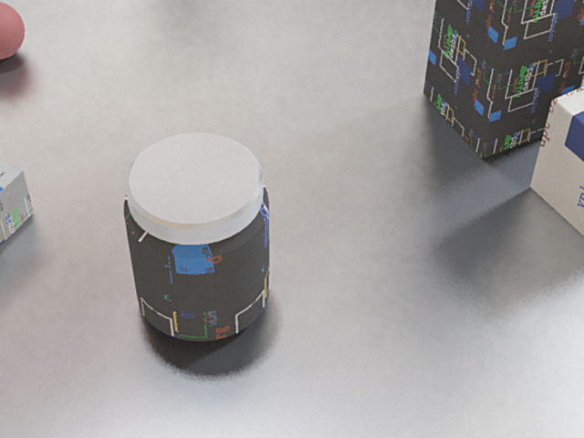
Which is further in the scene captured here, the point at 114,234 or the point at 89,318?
the point at 114,234

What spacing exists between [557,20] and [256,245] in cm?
23.3

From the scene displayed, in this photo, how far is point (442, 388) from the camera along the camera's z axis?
21.28 inches

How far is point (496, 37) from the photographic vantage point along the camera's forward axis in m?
0.60

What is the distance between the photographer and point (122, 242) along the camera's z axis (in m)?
0.61

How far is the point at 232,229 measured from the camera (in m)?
0.50

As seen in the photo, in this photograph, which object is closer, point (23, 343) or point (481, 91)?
point (23, 343)

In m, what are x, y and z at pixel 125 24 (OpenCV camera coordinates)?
(-0.124, -0.145, 0.756)

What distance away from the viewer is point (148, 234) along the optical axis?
1.665ft

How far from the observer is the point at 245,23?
0.76 m

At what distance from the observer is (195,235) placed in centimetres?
49.4

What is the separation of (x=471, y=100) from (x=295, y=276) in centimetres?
16.7

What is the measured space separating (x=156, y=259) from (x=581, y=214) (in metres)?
0.26

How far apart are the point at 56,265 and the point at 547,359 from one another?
0.934 ft

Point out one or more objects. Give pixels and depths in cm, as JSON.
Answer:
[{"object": "jar", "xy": [198, 235], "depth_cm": 49.5}]

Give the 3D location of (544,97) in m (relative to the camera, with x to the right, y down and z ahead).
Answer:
(0.160, -0.077, 0.647)

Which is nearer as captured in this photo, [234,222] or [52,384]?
[234,222]

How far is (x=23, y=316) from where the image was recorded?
1.870 feet
